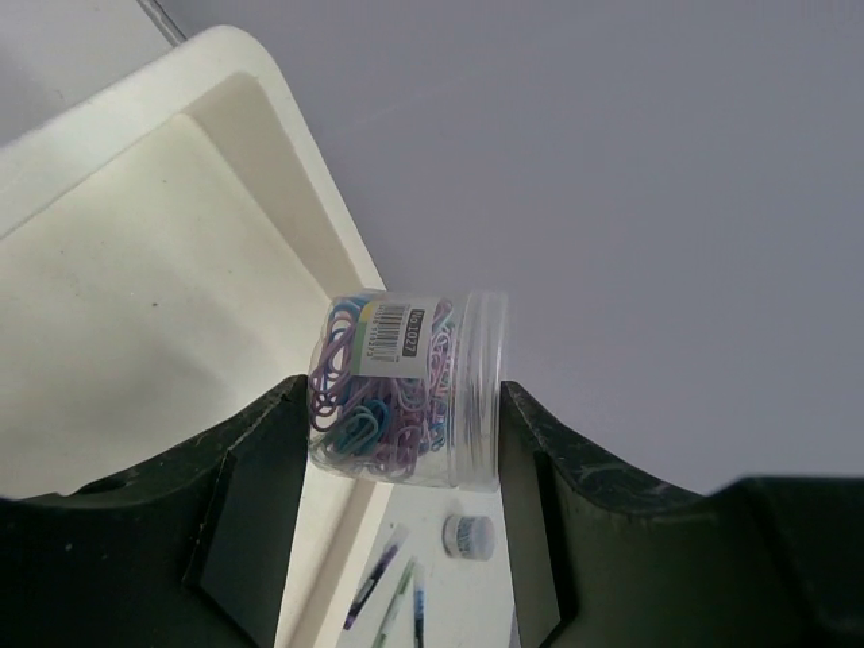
distance camera the paper-clip jar at (407, 365)
Spell it out.
Fourteen centimetres.
To grasp the paper-clip jar at (407, 365), what opening width is needed? Spell it out.
Five centimetres.
Estimate depth: the green pen at (385, 624). Spell it out.
Sixty-one centimetres.
Quick check: how far is the green pen at (385, 624) from the paper-clip jar at (407, 365)? Spell it out.
Fifty-eight centimetres.
